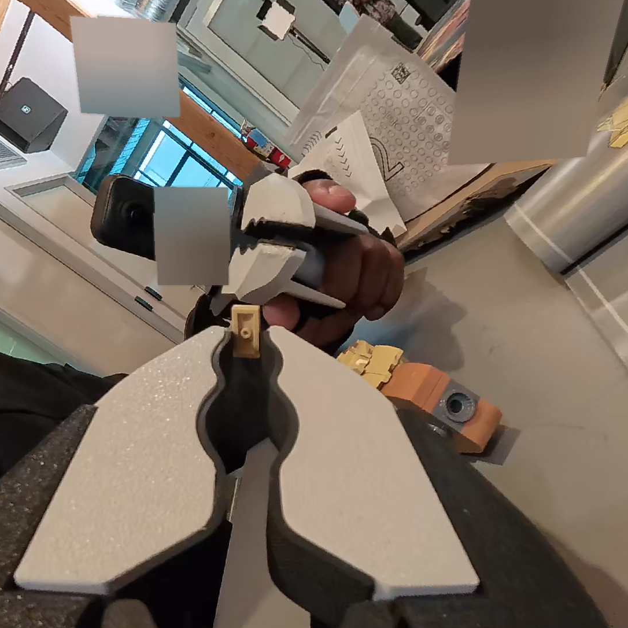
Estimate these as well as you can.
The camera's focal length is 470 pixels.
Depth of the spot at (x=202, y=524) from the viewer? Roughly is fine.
approx. 7 cm
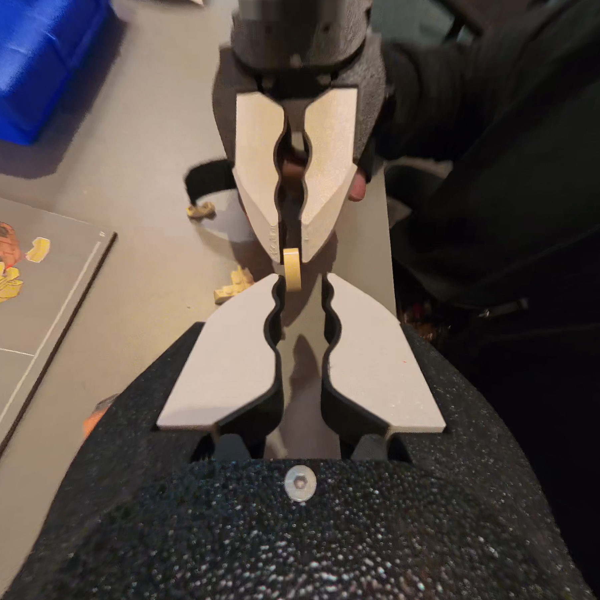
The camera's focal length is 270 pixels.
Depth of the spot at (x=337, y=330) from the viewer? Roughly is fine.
approx. 9 cm
